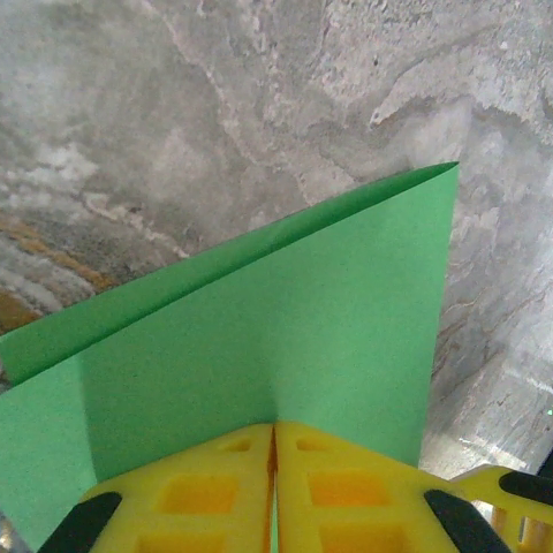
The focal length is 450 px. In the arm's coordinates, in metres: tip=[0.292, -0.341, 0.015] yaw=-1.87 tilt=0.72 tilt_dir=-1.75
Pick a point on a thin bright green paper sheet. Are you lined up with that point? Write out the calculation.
Thin bright green paper sheet: at (304, 322)
Going straight down, the gripper lands at: (269, 447)
Gap right in the image ≈ 0.007 m
Gap up in the image ≈ 0.027 m
Image right, in the arm's axes = (cos(yaw), sin(yaw)) = (cos(-1.87), sin(-1.87)) = (-0.295, -0.956)
Image up, in the arm's axes = (-sin(yaw), cos(yaw)) = (0.956, -0.295)
Move = gap right × image right + gap up × image up = 0.007 × (-0.295, -0.956) + 0.027 × (0.956, -0.295) = (0.024, -0.015) m
Target = tip + move = (0.292, -0.341) + (0.024, -0.015) = (0.316, -0.356) m
Distance to move = √(0.024² + (-0.015)²) = 0.028 m
Lined up (within 0.02 m)? 0.028 ≥ 0.02, so no
